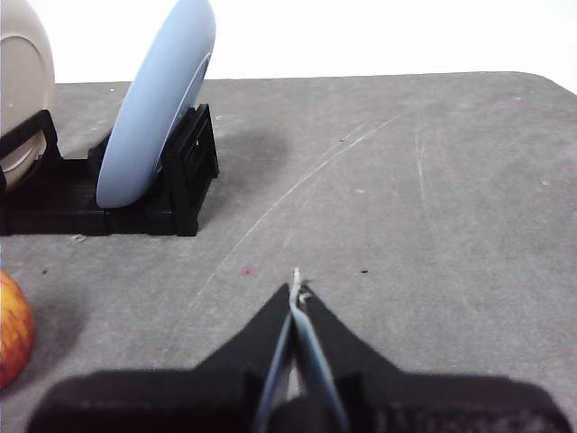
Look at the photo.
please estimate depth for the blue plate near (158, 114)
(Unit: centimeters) 28.1 cm, roughly.
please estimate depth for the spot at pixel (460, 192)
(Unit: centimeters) 39.9 cm, roughly.
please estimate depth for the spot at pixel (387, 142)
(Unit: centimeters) 49.9 cm, roughly.
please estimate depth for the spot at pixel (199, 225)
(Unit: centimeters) 36.6 cm, roughly.
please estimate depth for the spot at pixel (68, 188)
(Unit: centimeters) 41.7 cm, roughly.
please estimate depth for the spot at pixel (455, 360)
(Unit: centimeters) 24.3 cm, roughly.
